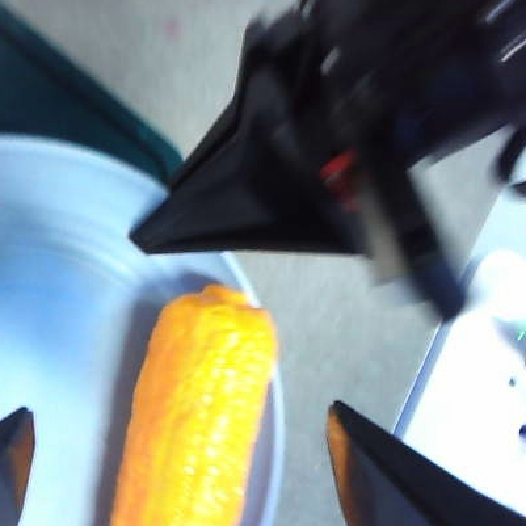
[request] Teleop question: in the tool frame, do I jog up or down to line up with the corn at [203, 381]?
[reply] down
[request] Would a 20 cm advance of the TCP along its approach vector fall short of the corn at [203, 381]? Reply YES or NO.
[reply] NO
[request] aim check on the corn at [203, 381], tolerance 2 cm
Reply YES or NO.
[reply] NO
